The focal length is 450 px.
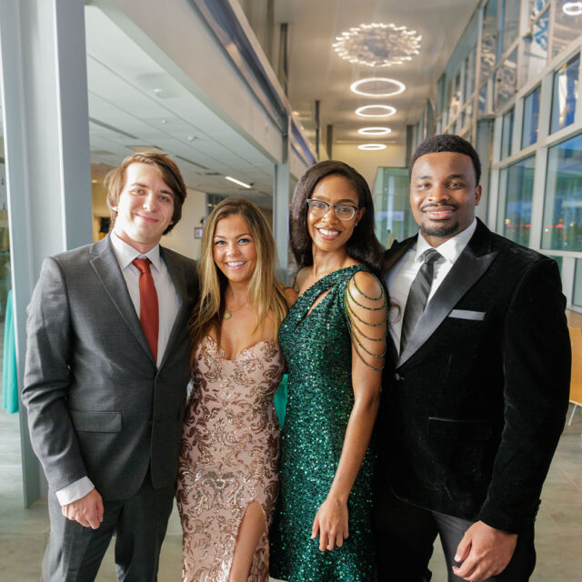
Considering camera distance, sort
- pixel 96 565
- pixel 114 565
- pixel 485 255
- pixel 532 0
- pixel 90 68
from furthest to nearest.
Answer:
pixel 532 0 → pixel 90 68 → pixel 114 565 → pixel 96 565 → pixel 485 255

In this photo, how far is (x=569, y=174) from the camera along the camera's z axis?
16.7ft

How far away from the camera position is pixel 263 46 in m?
8.27

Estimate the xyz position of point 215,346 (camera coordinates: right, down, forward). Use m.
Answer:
(-0.28, 0.21, 1.68)

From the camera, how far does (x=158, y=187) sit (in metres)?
1.57

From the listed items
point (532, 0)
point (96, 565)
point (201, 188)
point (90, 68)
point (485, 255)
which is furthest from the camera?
point (201, 188)

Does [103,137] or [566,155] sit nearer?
[566,155]

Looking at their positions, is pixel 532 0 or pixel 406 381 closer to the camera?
pixel 406 381

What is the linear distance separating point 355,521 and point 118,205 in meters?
1.37

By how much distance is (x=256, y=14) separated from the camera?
25.6 feet

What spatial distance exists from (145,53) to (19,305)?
105 inches

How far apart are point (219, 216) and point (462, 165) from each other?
90 centimetres

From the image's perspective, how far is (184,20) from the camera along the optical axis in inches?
155

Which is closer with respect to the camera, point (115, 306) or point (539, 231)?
point (115, 306)

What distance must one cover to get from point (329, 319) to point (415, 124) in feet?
49.9

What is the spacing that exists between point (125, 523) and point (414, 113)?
1488 cm

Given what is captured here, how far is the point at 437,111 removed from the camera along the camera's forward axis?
491 inches

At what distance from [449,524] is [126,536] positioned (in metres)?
1.14

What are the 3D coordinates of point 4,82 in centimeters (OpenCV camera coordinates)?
(-147, -107, 232)

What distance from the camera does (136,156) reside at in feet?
5.18

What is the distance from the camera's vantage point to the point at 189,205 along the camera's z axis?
2094 centimetres

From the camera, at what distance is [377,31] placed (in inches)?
368

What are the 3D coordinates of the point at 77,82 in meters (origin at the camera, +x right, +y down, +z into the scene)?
(-1.10, -1.07, 2.33)
